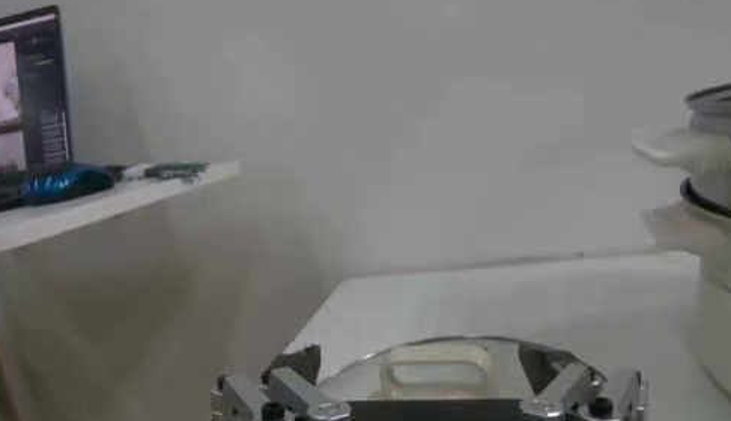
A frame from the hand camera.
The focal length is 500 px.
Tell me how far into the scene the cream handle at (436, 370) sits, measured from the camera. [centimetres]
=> 38.1
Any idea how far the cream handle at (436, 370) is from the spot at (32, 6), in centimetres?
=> 85.1
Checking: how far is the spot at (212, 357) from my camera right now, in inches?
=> 34.9
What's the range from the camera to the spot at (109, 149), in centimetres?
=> 84.5
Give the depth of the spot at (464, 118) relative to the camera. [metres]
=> 0.676
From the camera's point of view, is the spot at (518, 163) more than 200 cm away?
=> no
